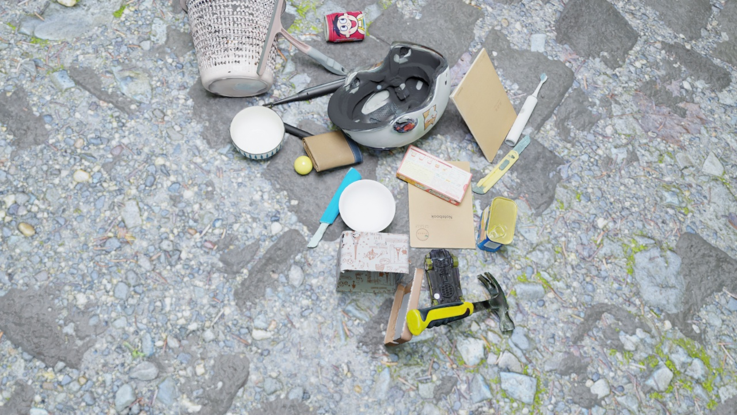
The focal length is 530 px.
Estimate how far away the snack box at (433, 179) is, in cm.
118.0
